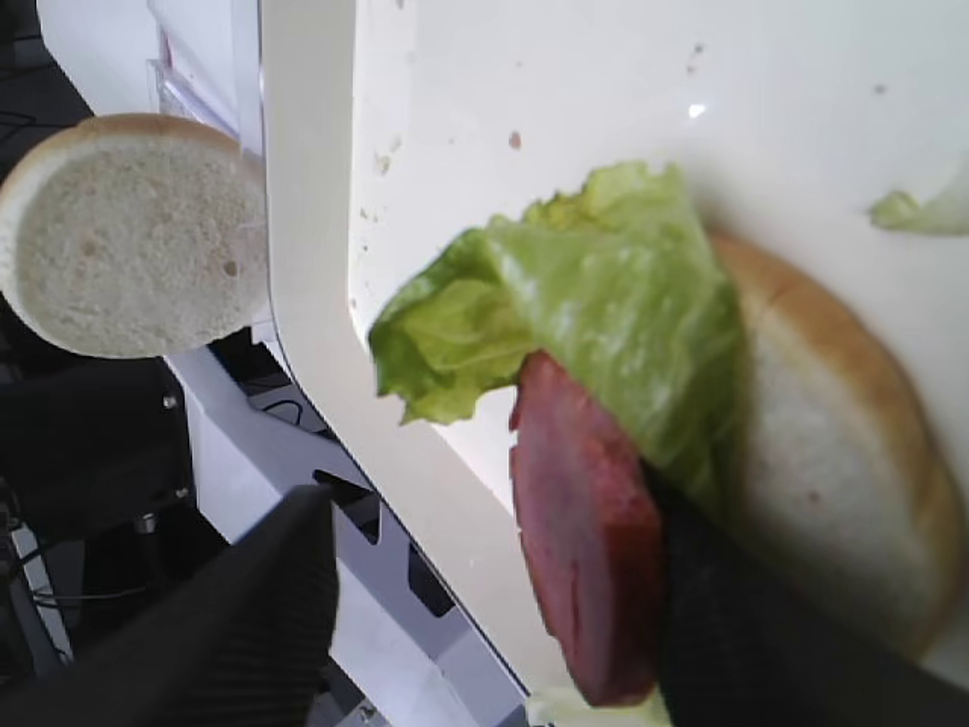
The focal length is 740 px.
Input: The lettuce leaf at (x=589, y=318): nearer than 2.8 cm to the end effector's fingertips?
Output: no
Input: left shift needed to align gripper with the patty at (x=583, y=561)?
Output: no
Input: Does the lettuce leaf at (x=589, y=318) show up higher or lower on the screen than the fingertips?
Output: higher
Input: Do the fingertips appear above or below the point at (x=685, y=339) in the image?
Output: below
